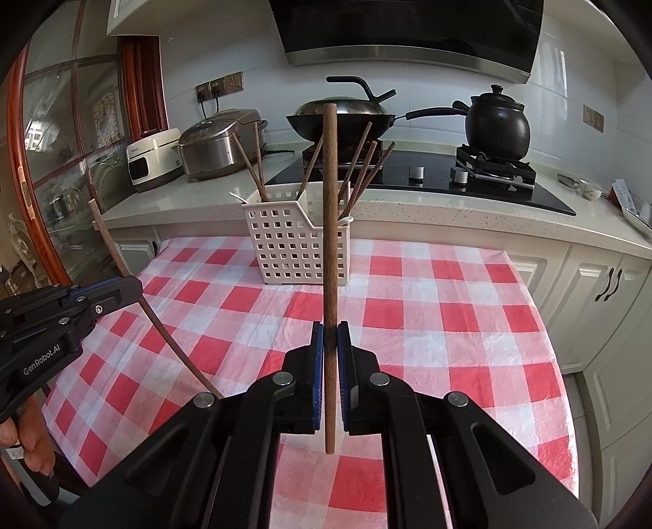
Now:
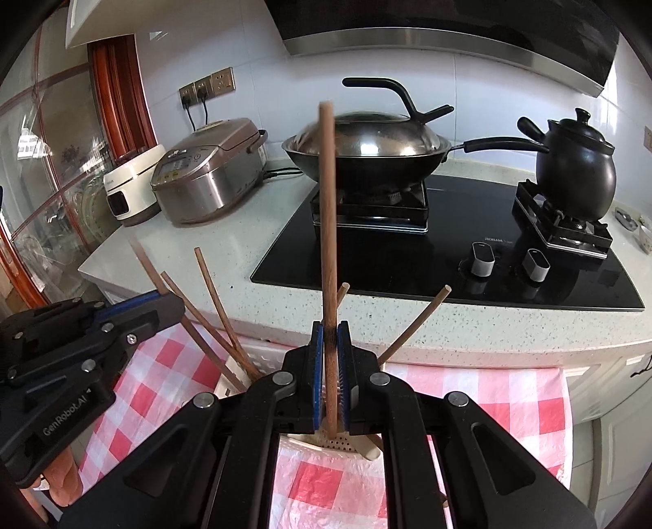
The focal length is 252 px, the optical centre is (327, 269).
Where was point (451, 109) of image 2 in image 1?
[394, 91]
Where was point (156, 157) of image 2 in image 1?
[175, 135]
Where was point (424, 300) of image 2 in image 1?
[378, 189]
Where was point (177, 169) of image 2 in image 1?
[204, 133]
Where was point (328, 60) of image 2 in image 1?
[316, 69]
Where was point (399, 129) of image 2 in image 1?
[362, 104]
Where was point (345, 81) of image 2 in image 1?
[328, 79]
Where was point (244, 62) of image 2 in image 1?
[249, 69]
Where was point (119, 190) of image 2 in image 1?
[142, 157]
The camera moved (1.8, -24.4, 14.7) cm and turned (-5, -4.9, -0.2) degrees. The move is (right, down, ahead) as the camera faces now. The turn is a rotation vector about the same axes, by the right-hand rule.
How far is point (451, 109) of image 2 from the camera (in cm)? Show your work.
Same point in image 1: (394, 91)
Lens distortion: too large to triangulate
Estimated depth ≈ 30.6 cm
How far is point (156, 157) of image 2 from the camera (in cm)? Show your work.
Same point in image 1: (175, 135)
Lens distortion: too large to triangulate
Estimated depth ≈ 65.9 cm
